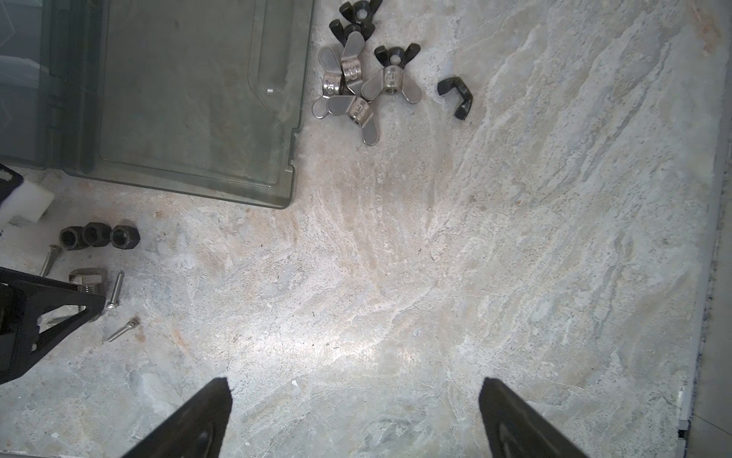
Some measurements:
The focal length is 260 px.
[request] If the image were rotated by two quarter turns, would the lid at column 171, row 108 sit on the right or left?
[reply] right
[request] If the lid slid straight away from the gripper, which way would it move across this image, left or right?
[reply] left
